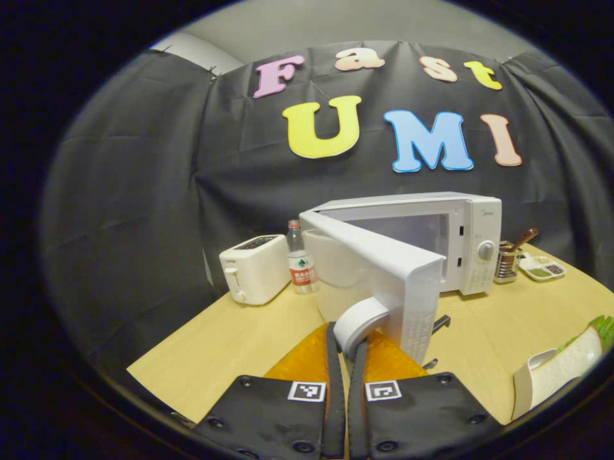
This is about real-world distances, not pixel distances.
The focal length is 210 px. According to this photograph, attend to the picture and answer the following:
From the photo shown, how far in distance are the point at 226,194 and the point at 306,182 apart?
0.384m

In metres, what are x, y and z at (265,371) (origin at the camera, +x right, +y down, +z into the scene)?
(-0.093, 0.291, 0.286)

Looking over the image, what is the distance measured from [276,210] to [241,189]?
7.90 inches

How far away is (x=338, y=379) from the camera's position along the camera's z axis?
0.227 feet

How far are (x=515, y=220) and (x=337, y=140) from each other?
0.902m

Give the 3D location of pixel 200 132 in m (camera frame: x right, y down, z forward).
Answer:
(-0.619, -0.600, 0.901)

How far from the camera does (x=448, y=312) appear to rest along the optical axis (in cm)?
34.6

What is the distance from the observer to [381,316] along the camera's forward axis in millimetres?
111

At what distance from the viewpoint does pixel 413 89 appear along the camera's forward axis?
0.613 metres

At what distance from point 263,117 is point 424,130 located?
71.1 centimetres

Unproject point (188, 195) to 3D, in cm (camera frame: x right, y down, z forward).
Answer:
(-57.5, -18.7, 85.5)

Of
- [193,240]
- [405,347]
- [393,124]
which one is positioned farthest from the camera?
[193,240]

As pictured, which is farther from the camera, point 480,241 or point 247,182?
point 247,182

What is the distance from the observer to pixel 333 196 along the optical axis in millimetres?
781

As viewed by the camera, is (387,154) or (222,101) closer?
(387,154)

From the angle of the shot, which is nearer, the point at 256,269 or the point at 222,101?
the point at 256,269

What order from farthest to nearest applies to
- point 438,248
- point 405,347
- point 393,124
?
point 393,124, point 438,248, point 405,347

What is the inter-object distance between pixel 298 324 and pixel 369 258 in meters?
0.389

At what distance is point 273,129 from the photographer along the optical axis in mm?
798

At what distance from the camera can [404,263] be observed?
4.05 inches

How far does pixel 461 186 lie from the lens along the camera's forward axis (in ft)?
2.077

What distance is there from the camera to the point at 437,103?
0.593 metres

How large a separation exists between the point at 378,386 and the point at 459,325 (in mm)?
396
